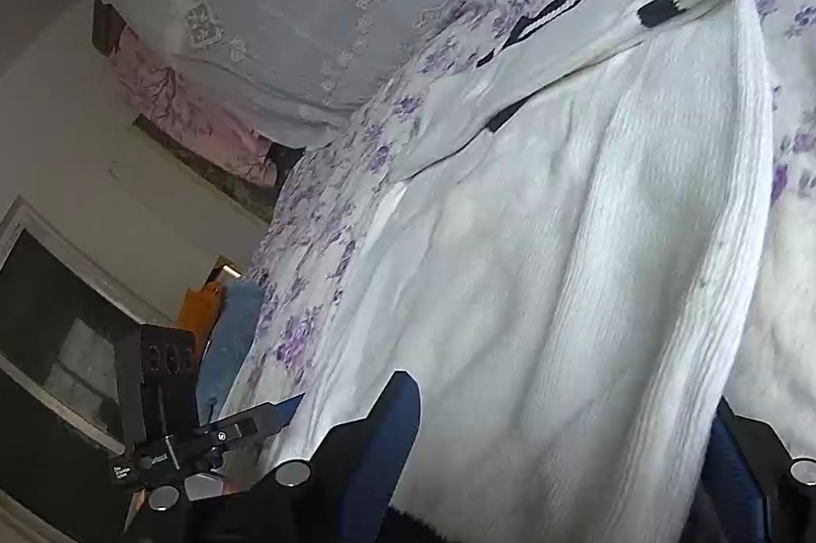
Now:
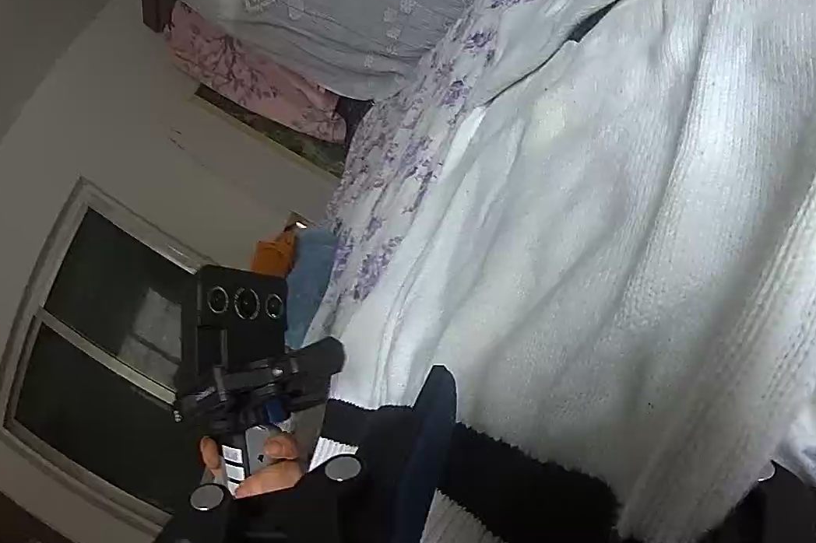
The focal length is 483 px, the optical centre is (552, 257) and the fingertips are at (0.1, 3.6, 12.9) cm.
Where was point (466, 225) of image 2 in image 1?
[381, 308]
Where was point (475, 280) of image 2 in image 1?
[387, 362]
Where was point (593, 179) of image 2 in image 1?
[492, 281]
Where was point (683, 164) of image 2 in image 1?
[572, 284]
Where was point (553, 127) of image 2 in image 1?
[462, 223]
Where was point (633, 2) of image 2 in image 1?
[546, 100]
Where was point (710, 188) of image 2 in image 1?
[593, 313]
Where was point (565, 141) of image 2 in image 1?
[471, 239]
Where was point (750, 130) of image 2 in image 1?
[629, 258]
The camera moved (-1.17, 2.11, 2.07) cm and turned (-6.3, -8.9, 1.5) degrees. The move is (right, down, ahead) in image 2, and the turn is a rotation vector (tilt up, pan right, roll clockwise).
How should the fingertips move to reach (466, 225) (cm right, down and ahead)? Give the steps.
Match in image 1: (381, 308)
Lens distortion: too large to triangulate
Depth ≈ 28.3 cm
Right of the camera = (x − centre x) × depth ÷ focal length = (466 − 552) × 28.3 ÷ 483 = -5.0 cm
Down from the camera = (y − centre y) × depth ÷ focal length = (225 − 257) × 28.3 ÷ 483 = -1.9 cm
From the fingertips = (right, down, depth) − fingertips = (-5.0, -1.9, 28.3) − (0.1, 3.6, 12.9) = (-5.1, -5.5, 15.4) cm
Between the fingers? no
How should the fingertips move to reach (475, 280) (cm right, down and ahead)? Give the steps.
Match in image 1: (387, 362)
Lens distortion: too large to triangulate
Depth ≈ 22.8 cm
Right of the camera = (x − centre x) × depth ÷ focal length = (475 − 552) × 22.8 ÷ 483 = -3.6 cm
Down from the camera = (y − centre y) × depth ÷ focal length = (280 − 257) × 22.8 ÷ 483 = 1.1 cm
From the fingertips = (right, down, depth) − fingertips = (-3.6, 1.1, 22.8) − (0.1, 3.6, 12.9) = (-3.7, -2.5, 9.9) cm
Between the fingers? no
